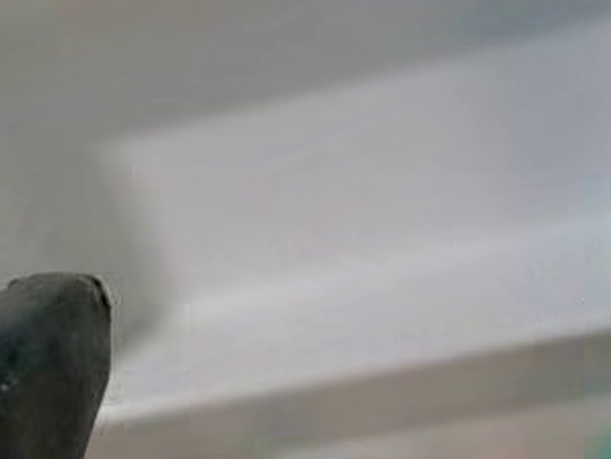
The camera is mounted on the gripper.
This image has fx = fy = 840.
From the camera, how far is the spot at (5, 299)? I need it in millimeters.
86
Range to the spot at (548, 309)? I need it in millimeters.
376
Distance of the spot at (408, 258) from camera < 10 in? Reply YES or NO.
NO
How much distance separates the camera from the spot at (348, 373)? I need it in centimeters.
38.4
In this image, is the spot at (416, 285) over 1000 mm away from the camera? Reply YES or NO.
NO
